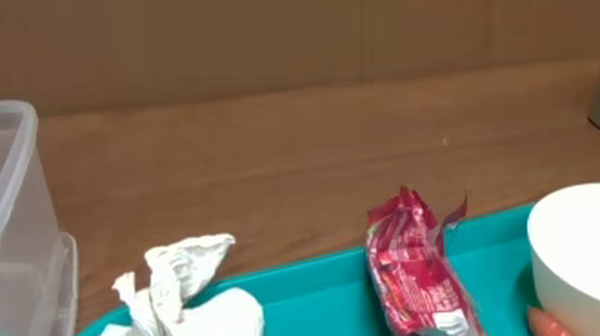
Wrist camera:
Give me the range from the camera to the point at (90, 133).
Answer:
About 572 millimetres.
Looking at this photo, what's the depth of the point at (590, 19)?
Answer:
About 651 millimetres.
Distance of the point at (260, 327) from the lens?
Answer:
About 309 millimetres.
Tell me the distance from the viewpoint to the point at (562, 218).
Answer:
About 331 millimetres.
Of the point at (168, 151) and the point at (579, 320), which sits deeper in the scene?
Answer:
The point at (168, 151).
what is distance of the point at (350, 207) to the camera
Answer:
About 438 millimetres.
